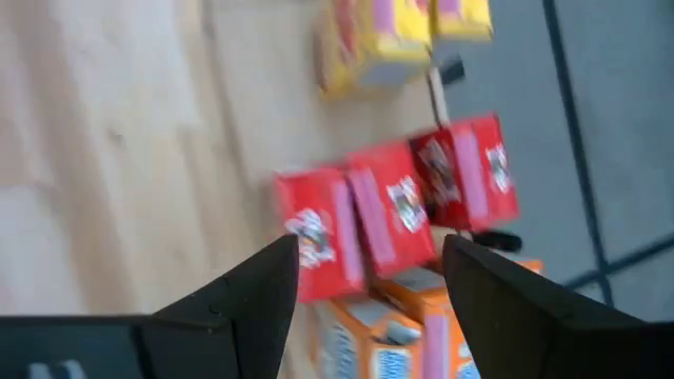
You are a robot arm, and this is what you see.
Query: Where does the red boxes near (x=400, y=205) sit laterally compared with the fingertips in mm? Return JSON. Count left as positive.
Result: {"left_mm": -21}
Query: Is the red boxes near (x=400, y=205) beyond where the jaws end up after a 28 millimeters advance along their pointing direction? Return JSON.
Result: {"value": true}
